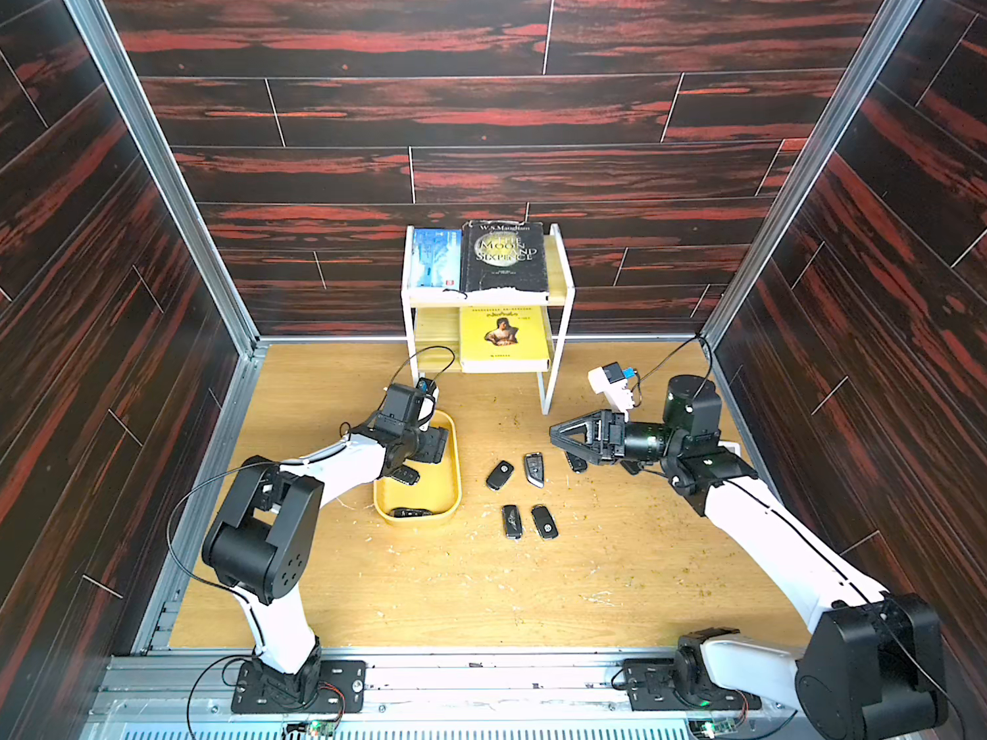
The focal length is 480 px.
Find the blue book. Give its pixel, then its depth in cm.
(439, 270), 86.3 cm
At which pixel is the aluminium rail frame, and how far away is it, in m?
(553, 691), 0.766 m
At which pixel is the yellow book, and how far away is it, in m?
(493, 339), 0.966 m
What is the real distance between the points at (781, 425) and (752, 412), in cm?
10.0
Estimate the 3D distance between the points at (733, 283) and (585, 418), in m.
0.696
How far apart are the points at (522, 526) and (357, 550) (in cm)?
31.4
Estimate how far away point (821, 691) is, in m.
0.435
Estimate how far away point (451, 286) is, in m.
0.832
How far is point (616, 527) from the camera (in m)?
0.926
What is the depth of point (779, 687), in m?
0.519
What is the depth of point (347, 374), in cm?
117.1
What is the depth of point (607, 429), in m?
0.657
